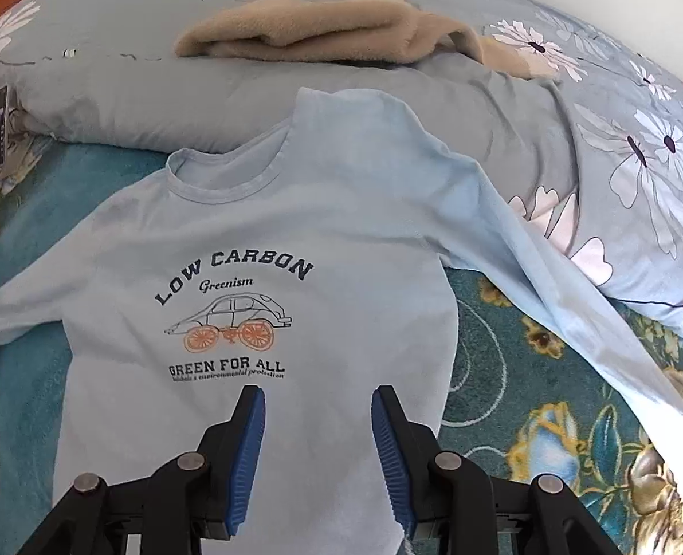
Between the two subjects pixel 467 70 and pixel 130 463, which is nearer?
pixel 130 463

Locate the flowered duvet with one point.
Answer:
(660, 153)

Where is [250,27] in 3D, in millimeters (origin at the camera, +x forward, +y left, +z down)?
(336, 101, -304)

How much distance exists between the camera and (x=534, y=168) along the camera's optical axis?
258 millimetres

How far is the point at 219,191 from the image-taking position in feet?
0.946

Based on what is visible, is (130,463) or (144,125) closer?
(130,463)

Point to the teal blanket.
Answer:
(31,186)

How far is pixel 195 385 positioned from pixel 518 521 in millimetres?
200

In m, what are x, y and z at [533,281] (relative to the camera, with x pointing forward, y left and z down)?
(0.225, -0.137, 0.000)

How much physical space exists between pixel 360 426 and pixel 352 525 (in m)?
0.059

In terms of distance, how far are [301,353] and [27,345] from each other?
28.6 cm

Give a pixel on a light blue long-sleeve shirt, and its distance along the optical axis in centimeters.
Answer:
[259, 233], 26.2 centimeters

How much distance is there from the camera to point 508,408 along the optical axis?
0.666 ft

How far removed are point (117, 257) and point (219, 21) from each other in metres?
0.321

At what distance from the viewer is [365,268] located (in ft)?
0.789

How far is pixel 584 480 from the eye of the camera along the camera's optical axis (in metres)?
0.171

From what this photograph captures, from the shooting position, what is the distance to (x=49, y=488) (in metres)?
0.174

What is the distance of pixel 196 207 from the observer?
0.282 m

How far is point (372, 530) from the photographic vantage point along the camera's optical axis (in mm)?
158

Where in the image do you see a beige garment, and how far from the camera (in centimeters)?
(334, 32), 33.3 centimeters

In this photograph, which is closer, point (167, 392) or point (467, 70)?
point (167, 392)
